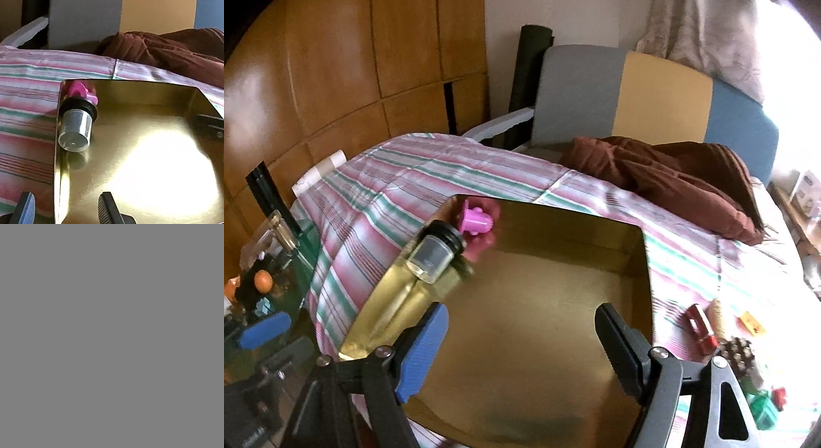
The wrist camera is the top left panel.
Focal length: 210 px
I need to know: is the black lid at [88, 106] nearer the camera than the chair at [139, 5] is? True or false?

True.

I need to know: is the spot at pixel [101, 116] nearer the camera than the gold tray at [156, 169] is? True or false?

False.

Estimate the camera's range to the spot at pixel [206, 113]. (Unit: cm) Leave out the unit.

38.1

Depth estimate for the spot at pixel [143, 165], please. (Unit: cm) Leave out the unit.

30.3

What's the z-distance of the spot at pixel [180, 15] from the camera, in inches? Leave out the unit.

38.4

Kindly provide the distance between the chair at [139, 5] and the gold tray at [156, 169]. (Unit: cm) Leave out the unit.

91.9

